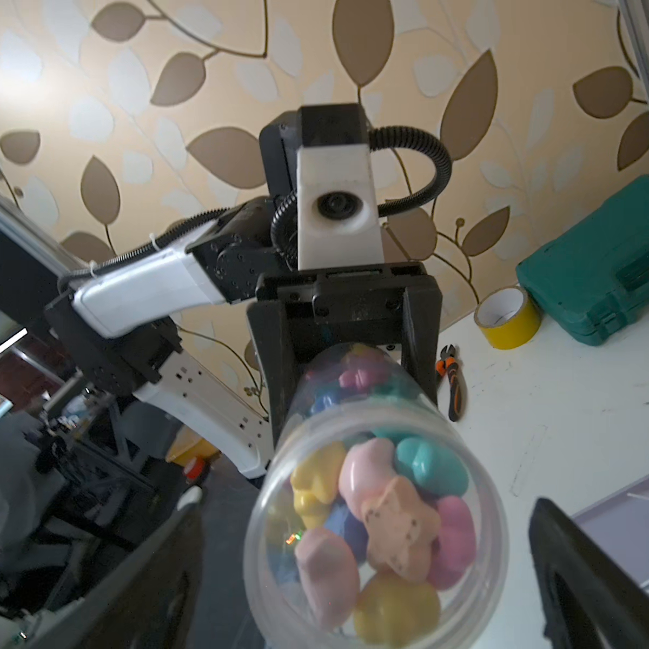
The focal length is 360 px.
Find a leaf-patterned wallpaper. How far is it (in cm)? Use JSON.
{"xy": [106, 106], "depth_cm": 61.2}
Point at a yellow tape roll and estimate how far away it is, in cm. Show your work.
Location: (513, 303)
Edges: (491, 294), (525, 342)
Size in the image = √((525 − 491)² + (342 − 294)²) = 59 px
Actual size ≈ 10.0 cm
Depth = focal length × actual size ÷ size in the image = 360 × 10.0 ÷ 59 = 61.0 cm
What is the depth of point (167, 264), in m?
0.329
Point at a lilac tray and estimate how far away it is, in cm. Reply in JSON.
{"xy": [628, 525], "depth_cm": 33.3}
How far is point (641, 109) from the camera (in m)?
0.594
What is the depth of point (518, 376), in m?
0.528
